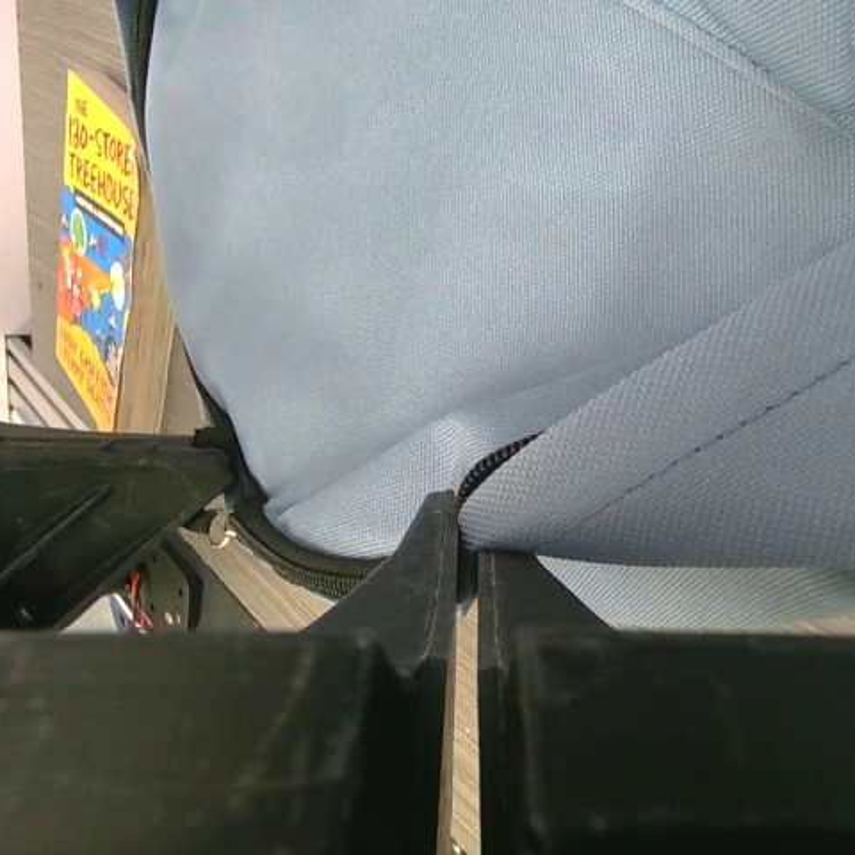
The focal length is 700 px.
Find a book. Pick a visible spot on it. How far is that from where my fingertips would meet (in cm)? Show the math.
Where the fingertips would meet: at (470, 511), depth ≈ 14.9 cm
Book: at (98, 170), depth ≈ 39.2 cm
Forward = object depth - fingertip depth = 39.2 - 14.9 = 24.3 cm
Right of the fingertips ≈ -21.6 cm
Down from the fingertips ≈ -16.4 cm
Total distance = √(forward² + right² + down²) = √(24.3² + (-21.6)² + (-16.4)²) = 36.4 cm
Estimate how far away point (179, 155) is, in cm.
26.1
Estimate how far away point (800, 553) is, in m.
0.120
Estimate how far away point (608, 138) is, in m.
0.171
